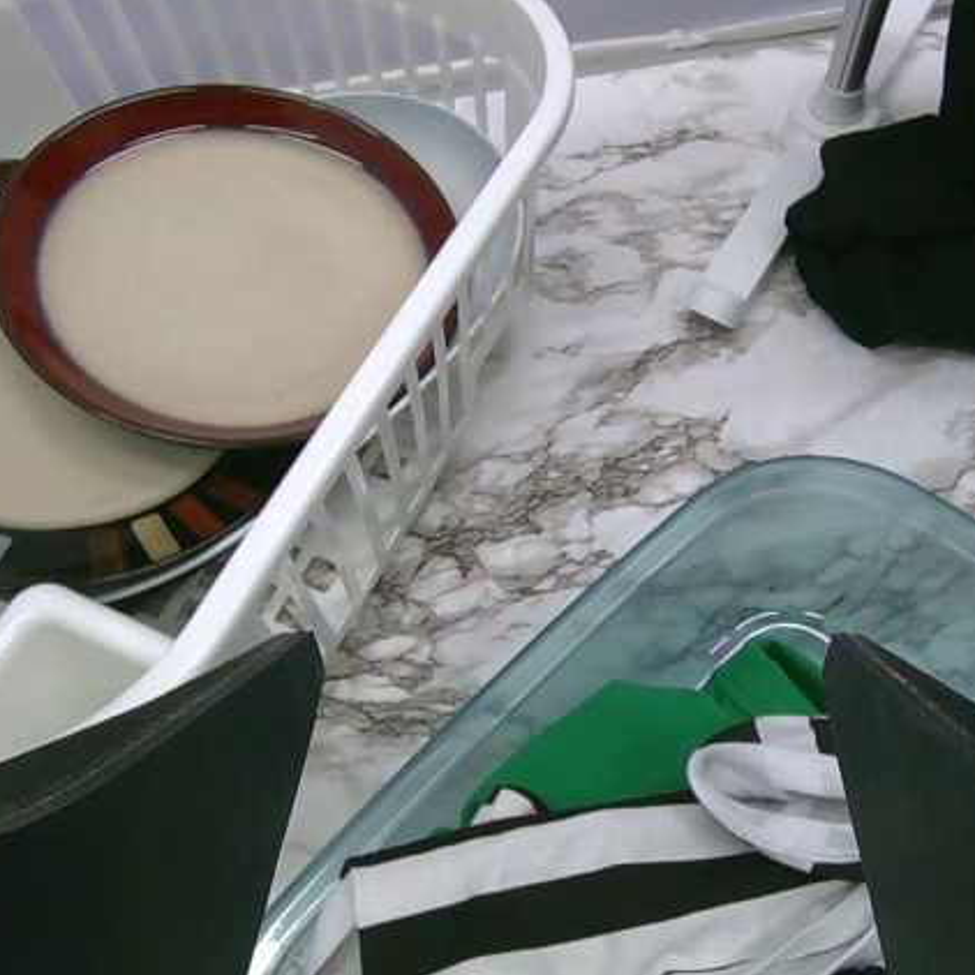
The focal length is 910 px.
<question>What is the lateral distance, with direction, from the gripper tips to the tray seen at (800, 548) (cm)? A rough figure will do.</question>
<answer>right: 10 cm</answer>
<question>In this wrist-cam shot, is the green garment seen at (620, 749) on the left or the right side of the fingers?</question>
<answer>right</answer>
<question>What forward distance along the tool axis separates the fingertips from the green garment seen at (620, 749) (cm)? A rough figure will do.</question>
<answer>8 cm</answer>
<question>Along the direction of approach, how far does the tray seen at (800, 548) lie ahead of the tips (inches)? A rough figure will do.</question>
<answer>8 in</answer>
